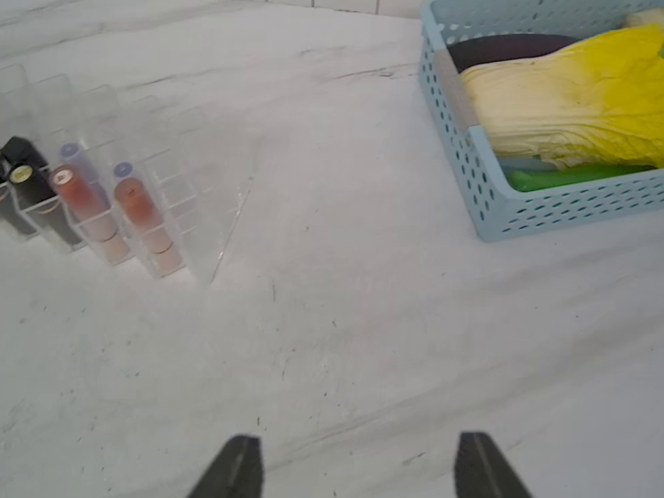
Judge whether the worktop near [5, 426] lies more than 600 millimeters away from the camera.
A) Yes B) No
-> B
Estimate the camera's range to the surface at [558, 141].
A) 176 millimeters B) 361 millimeters
-> B
which one closer to camera, the lipsticks near [26, 186] or the surface at [465, 483]?
A) the surface at [465, 483] B) the lipsticks near [26, 186]
-> A
Guess how far the surface at [13, 338] is from the lens.
A) 703 millimeters B) 177 millimeters C) 352 millimeters D) 1403 millimeters
-> C
Find the distance between the surface at [502, 192] and the camera.
A) 32 millimeters B) 68 millimeters C) 319 millimeters D) 148 millimeters
-> C
What's the distance to the surface at [351, 246] from the camera position?
A) 391 millimeters B) 187 millimeters
-> A
Report the depth value at the surface at [585, 398].
A) 216 millimeters B) 341 millimeters
-> B
Looking at this photo, what's the depth of the surface at [264, 278]?
A) 678 millimeters B) 377 millimeters C) 1220 millimeters
-> B
